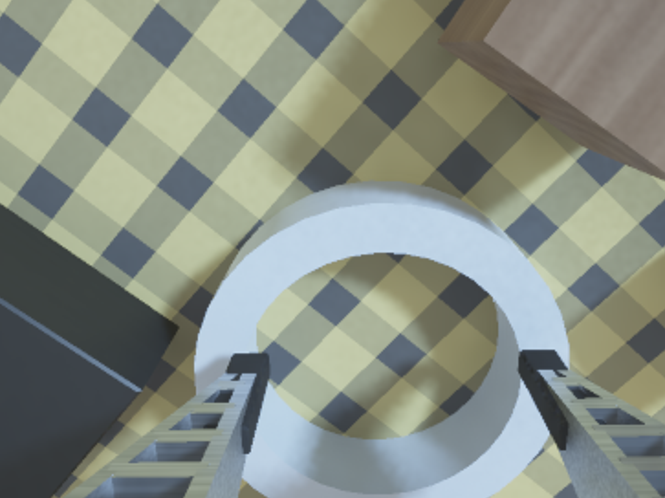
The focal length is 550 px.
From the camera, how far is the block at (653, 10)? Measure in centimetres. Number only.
9.2

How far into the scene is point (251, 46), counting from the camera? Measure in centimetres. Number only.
14.5

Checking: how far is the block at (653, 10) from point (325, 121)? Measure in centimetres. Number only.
8.3

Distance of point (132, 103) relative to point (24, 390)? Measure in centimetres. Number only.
7.9

